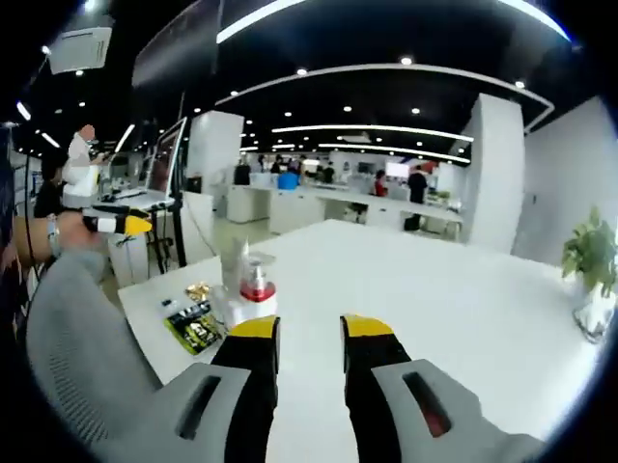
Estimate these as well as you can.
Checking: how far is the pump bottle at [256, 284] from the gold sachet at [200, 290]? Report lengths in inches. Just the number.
11.0
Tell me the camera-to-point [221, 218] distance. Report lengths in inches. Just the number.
158.3
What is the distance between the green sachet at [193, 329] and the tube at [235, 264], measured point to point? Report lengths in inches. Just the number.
7.0
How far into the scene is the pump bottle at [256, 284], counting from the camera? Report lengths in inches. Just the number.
8.9
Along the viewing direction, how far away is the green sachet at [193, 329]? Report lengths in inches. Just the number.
11.2
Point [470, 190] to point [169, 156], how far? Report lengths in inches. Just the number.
121.7
